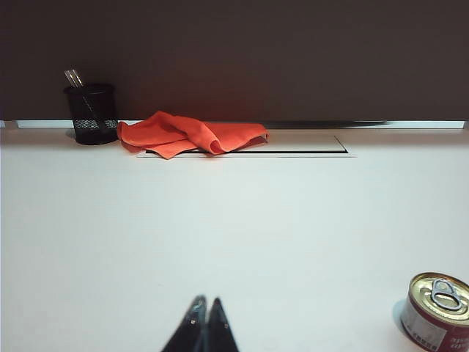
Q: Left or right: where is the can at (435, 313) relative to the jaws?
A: Right
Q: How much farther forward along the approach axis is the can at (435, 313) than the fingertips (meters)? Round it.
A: Roughly 0.11 meters
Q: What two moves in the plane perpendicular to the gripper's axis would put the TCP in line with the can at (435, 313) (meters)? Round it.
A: Right: 0.15 meters, down: 0.13 meters
